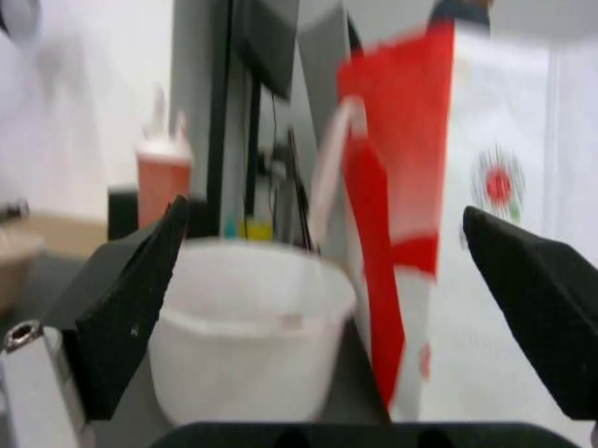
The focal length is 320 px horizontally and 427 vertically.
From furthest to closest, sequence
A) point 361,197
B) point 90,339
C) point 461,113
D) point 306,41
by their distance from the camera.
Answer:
point 306,41, point 361,197, point 461,113, point 90,339

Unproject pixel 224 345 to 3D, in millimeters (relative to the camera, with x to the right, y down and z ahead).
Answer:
(-63, 78, 274)

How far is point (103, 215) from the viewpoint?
0.92 metres

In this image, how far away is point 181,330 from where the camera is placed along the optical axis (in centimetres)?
27.6

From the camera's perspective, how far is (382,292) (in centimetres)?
35.4

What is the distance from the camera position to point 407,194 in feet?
1.06

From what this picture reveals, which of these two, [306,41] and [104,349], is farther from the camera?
[306,41]

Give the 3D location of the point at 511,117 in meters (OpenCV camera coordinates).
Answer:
(0.204, -0.077, 0.299)

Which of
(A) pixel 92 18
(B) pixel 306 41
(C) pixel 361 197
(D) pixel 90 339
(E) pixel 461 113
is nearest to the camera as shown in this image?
(D) pixel 90 339

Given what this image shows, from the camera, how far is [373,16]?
8.240ft

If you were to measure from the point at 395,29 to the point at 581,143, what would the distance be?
8.289 ft

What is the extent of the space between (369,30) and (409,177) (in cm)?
252.9

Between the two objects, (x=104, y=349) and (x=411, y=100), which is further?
(x=411, y=100)

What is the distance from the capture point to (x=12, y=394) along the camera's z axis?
0.06m

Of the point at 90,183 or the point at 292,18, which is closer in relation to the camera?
the point at 90,183

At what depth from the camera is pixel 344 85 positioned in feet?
1.26

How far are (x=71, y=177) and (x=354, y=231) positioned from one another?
2.984 feet

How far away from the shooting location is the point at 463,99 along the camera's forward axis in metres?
0.30

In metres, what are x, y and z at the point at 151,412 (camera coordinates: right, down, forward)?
(-0.149, 0.143, 0.322)

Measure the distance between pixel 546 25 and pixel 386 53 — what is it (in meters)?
2.89

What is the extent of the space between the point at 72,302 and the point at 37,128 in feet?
3.66

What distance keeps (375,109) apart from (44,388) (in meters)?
0.33

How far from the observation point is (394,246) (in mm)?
338
